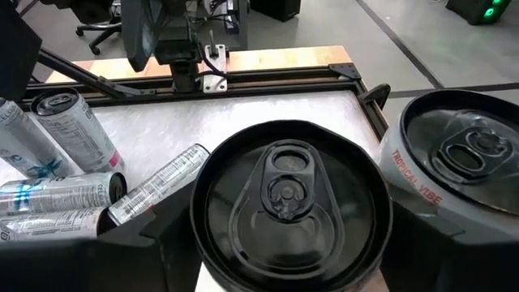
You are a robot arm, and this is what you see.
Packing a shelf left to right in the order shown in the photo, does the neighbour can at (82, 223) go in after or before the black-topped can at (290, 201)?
before

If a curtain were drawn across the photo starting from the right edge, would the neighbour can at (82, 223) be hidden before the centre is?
no

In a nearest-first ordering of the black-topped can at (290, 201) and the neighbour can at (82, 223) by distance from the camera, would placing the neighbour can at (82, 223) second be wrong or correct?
correct

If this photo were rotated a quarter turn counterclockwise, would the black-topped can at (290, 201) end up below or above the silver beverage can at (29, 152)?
above

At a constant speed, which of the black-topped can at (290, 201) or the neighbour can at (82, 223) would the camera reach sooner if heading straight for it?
the black-topped can

